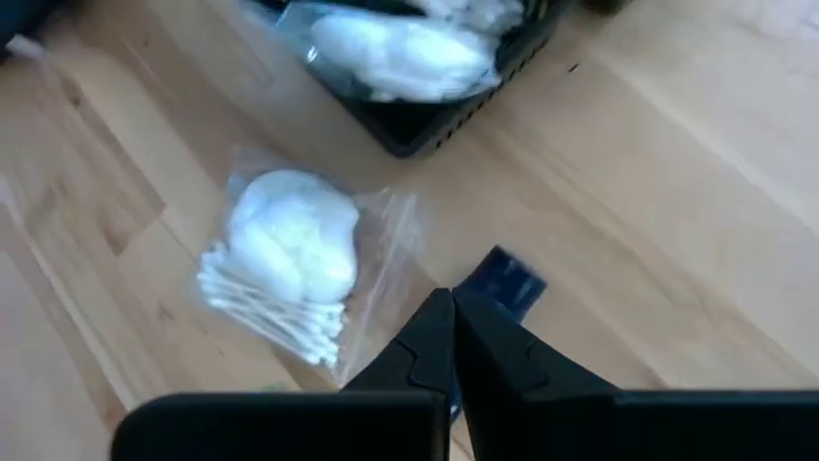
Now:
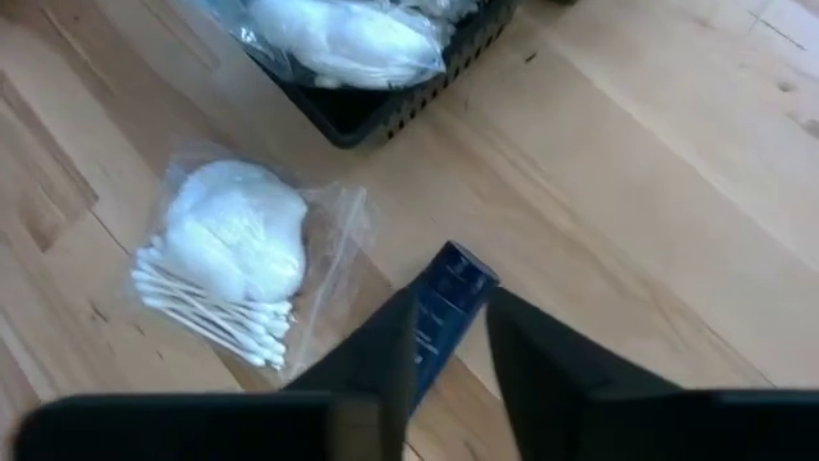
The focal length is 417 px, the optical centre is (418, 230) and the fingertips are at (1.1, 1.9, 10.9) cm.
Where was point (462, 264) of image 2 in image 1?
[509, 268]
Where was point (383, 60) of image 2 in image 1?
[437, 75]
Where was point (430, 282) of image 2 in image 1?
[478, 286]
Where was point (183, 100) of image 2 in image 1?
[244, 115]
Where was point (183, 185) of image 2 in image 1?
[244, 193]
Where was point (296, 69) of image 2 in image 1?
[355, 86]
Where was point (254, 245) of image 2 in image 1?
[310, 249]
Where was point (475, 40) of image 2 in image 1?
[522, 54]
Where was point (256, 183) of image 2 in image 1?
[312, 191]
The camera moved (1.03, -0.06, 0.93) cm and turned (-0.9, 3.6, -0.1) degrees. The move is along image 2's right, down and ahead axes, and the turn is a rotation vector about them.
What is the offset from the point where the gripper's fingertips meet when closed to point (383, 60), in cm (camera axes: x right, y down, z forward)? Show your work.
Match in image 1: (437, 75)
Lens distortion: small
Without the rotation = (437, 75) rotated by (0.9, -3.6, 0.1) degrees = (411, 68)
Disparity in x = 411 − 383 = 28 px
Pixels from centre = 411 − 418 = -7 px
Depth = (focal length × move right − pixels from centre × move ahead) / disparity = (417 × 1.03 − (-7) × 0.93) / 28 = (429.51 − (-6.51)) / 28 = 436.02 / 28 = 15.6 cm
Right of the camera = (x − centre x) × depth / focal length = (383 − 418) × 15.6 / 417 = -1.3 cm
Down from the camera = (y − centre y) × depth / focal length = (60 − 230) × 15.6 / 417 = -6.4 cm
Offset = (right, down, depth) − fingertips = (-1.3, -6.4, 15.6) − (1.1, 1.9, 10.9) = (-2.4, -8.3, 4.7) cm
Would closing now pinch that exact spot? no
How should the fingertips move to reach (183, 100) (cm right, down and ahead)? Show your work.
Match in image 1: (244, 115)
Lens distortion: small, but there's too little parallax to triangulate reliably
Depth by eye ≈ 22.5 cm
Right of the camera = (x − centre x) × depth / focal length = (183 − 418) × 22.5 / 417 = -12.7 cm
Down from the camera = (y − centre y) × depth / focal length = (100 − 230) × 22.5 / 417 = -7.0 cm
Offset = (right, down, depth) − fingertips = (-12.7, -7.0, 22.5) − (1.1, 1.9, 10.9) = (-13.8, -8.9, 11.6) cm
Would closing now pinch that exact spot? no
